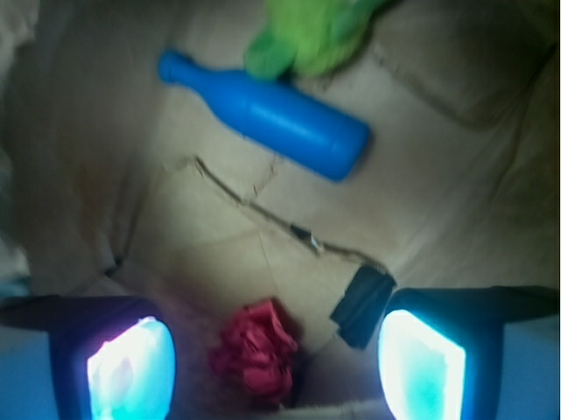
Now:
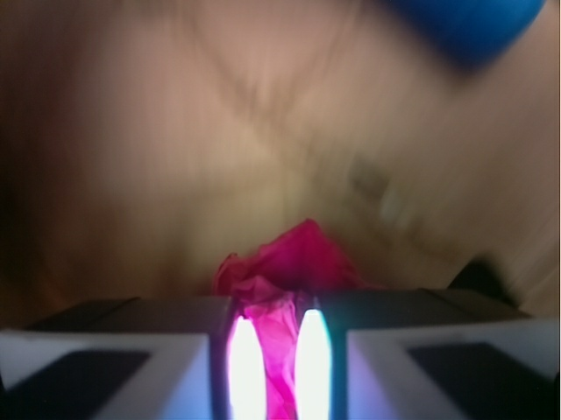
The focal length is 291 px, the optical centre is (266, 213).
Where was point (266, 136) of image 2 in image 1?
[241, 229]
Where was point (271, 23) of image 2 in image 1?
[232, 180]
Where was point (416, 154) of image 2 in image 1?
[313, 229]
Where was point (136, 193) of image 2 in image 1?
[186, 259]
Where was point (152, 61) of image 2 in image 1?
[182, 202]
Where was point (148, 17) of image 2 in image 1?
[176, 183]
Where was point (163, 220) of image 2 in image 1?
[201, 269]
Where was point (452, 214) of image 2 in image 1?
[339, 255]
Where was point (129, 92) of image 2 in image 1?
[174, 215]
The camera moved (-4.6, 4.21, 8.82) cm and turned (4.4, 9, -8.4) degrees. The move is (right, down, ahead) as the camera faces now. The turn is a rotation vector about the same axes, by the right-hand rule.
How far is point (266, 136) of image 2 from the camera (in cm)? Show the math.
In image 1: (241, 229)
Lens distortion: small
Corrected for the turn = (241, 229) rotated by (-4.4, -9, 8.4) degrees = (190, 245)
Shift in y = 245 - 136 = 109 px
Pixels from centre = 245 - 213 = 32 px
Depth = (focal length * move down - pixels from centre * move ahead) / shift = (291 * 4.21 - 32 * 8.82) / 109 = (1225.11 - 282.24) / 109 = 942.87 / 109 = 8.7 cm
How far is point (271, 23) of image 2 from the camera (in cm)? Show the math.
In image 1: (232, 180)
Lens distortion: too large to triangulate
Estimated depth ~ 7.9 cm
